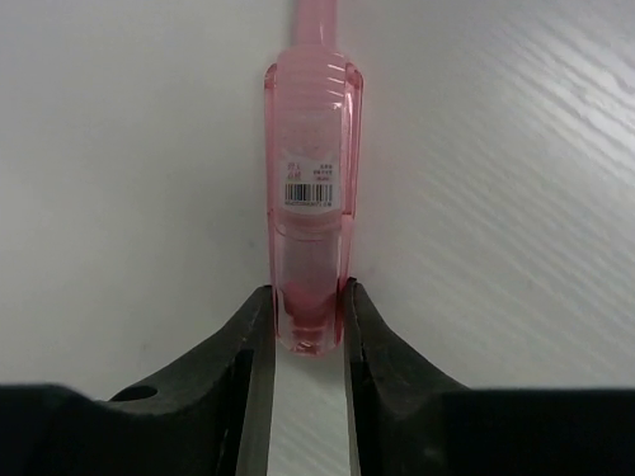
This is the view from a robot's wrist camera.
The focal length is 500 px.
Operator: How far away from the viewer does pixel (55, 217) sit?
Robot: Roughly 6.4 inches.
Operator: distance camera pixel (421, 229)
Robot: Roughly 5.6 inches.
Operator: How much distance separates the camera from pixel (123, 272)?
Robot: Roughly 6.4 inches.
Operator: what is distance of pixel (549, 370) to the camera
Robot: Roughly 5.6 inches.
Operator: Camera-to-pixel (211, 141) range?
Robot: Roughly 5.9 inches.
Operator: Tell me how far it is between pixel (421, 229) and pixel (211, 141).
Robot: Roughly 2.6 inches.
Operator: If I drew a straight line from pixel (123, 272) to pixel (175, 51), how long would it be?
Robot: Roughly 2.8 inches.
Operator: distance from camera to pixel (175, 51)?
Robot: Roughly 5.7 inches.
